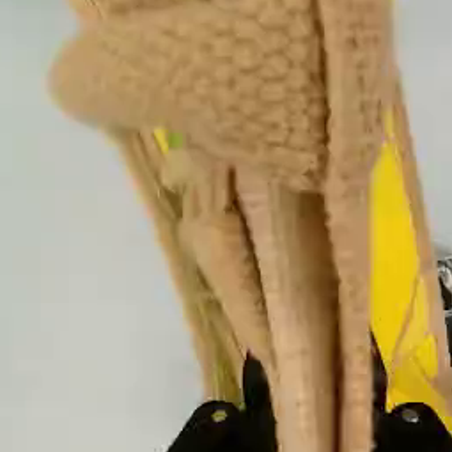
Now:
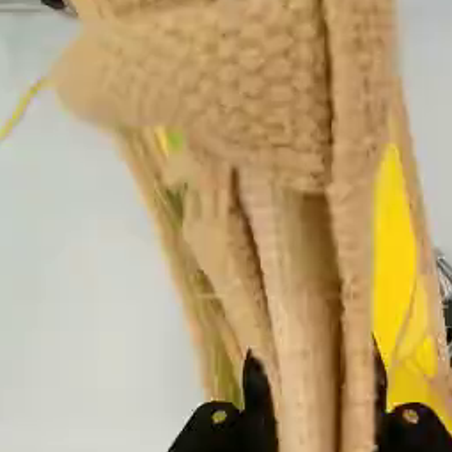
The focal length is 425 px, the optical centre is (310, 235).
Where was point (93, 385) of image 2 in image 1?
[49, 349]
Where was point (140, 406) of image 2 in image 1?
[104, 372]
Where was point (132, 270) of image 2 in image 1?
[82, 214]
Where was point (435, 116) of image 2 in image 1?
[432, 14]
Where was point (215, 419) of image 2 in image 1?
on the gripper
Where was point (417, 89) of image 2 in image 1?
out of view
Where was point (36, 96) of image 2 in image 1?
out of view
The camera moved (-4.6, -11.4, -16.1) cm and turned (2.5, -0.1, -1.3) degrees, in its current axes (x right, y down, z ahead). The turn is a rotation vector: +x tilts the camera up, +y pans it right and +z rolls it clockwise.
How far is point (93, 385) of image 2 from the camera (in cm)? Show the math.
Match in image 1: (49, 349)
Lens distortion: small
Corrected for the turn = (49, 349) rotated by (-2.5, 0.1, 1.3) degrees = (44, 363)
Parallax in x = 44 - 93 = -49 px
Pixels from centre = 44 - 310 = -266 px
Depth = (focal length * move right - pixels from centre * move ahead) / parallax = (425 * (-4.6) - (-266) * (-16.1)) / (-49) = (-1955 - 4282.6) / (-49) = -6237.6 / (-49) = 127.3 cm
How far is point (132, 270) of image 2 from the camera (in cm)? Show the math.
Match in image 1: (82, 214)
Lens distortion: small
Corrected for the turn = (82, 214) rotated by (-2.5, 0.1, 1.3) degrees = (84, 227)
Parallax in x = 84 - 132 = -48 px
Pixels from centre = 84 - 310 = -226 px
Depth = (focal length * move right - pixels from centre * move ahead) / parallax = (425 * (-4.6) - (-226) * (-16.1)) / (-48) = (-1955 - 3638.6) / (-48) = -5593.6 / (-48) = 116.5 cm
